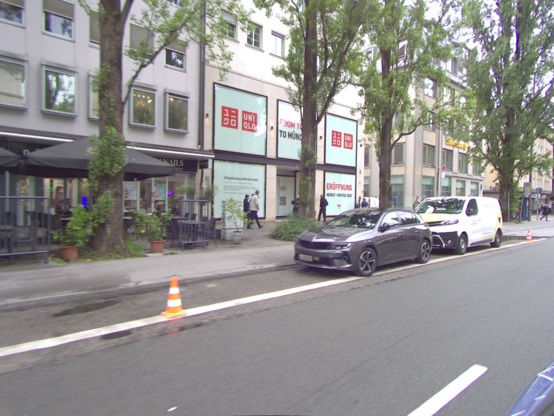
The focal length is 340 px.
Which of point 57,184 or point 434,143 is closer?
point 57,184

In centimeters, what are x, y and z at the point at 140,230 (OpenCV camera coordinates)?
(-377, 58, 943)

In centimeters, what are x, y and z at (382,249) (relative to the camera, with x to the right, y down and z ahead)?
(235, 88, 767)

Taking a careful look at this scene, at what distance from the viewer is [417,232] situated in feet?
28.8

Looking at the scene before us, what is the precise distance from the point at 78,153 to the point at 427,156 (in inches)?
1316

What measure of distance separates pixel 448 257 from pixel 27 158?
1160 centimetres

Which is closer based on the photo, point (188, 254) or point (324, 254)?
point (324, 254)

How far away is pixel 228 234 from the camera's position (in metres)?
12.3

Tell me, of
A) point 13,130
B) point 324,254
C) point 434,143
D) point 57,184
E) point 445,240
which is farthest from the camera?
point 434,143

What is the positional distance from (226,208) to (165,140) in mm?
7951

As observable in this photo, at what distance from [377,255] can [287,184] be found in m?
18.2

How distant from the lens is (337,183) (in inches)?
1016

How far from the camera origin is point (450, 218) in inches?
425

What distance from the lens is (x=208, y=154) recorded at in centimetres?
1706

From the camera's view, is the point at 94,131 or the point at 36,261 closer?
the point at 36,261

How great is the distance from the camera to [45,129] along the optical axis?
13.9 metres

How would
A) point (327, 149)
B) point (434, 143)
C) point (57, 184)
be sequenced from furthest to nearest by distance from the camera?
1. point (434, 143)
2. point (327, 149)
3. point (57, 184)

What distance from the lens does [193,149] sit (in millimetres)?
16637

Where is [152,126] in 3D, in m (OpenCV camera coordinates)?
(-5.98, -3.77, 16.42)

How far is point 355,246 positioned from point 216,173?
13.3 meters

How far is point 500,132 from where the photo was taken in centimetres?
2712

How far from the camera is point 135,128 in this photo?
53.3ft

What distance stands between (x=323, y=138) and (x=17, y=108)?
17682mm
